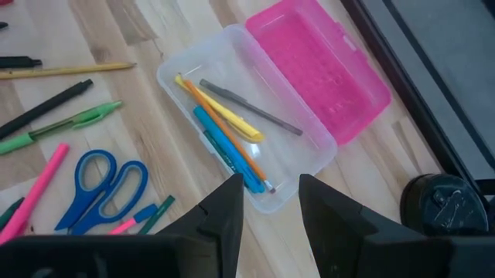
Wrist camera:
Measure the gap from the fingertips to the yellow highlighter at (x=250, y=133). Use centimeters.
About 21.1 centimeters.
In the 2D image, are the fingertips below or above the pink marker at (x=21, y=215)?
Above.
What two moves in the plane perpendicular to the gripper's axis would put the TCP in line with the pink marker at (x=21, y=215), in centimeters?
23.6 centimeters to the left, 10.1 centimeters down.
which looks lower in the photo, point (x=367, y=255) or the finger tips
Point (x=367, y=255).
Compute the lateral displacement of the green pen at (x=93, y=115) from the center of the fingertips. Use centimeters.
18.8 centimeters to the left.
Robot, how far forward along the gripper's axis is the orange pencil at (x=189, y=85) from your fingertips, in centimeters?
About 22.4 centimeters.
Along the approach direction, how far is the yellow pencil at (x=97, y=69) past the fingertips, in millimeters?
About 219 millimeters.
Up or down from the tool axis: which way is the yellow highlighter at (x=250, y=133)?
Down.
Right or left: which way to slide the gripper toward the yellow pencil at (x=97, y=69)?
Left.
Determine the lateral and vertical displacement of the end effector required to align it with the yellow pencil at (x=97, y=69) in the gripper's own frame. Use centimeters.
19.5 centimeters to the left, 3.1 centimeters up.
